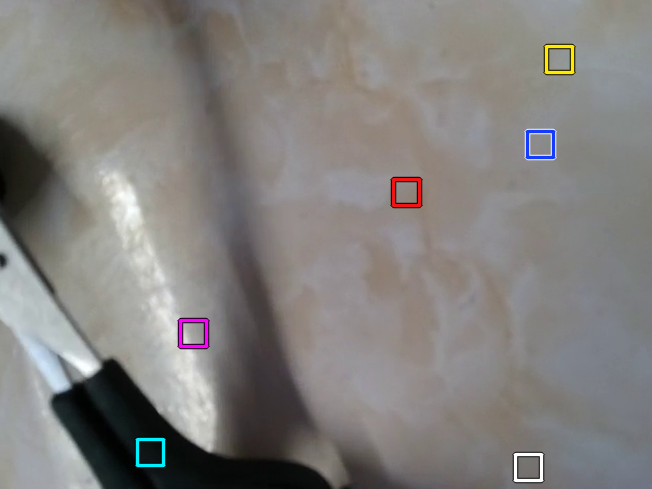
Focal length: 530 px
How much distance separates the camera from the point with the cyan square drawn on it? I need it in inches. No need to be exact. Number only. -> 3
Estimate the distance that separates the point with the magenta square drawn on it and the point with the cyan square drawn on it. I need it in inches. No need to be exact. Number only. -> 1
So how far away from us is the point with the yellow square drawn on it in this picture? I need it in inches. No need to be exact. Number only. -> 3
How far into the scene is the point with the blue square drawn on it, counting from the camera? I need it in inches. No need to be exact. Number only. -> 3
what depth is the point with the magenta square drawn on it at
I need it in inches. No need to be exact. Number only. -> 4
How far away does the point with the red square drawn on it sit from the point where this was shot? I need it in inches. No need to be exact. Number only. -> 4
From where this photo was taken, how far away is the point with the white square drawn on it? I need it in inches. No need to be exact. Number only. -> 3
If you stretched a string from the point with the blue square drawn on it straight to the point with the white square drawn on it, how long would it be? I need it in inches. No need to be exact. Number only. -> 2
